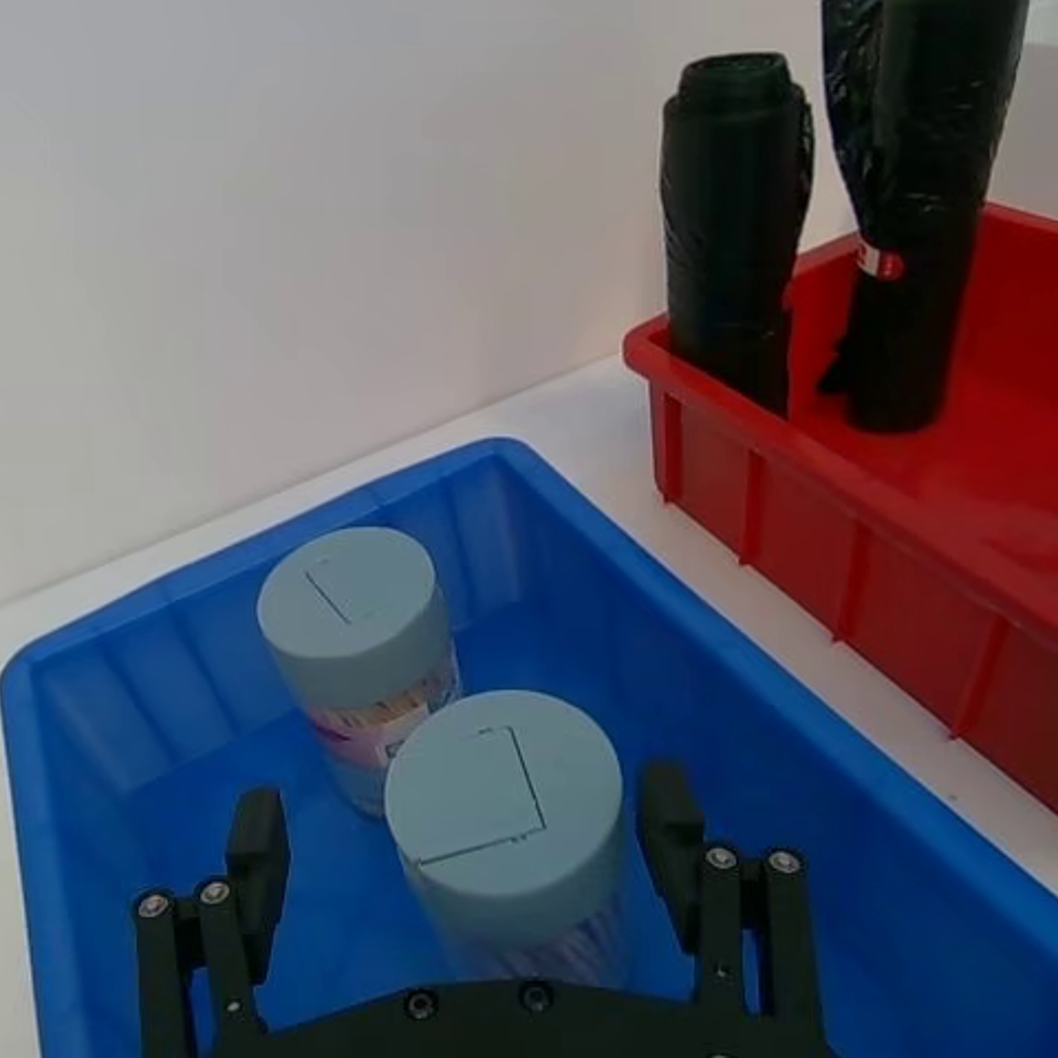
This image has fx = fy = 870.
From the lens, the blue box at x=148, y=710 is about 27.4 centimeters away.
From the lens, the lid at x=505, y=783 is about 17.5 centimeters away.
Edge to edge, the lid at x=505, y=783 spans 4.6 centimeters.
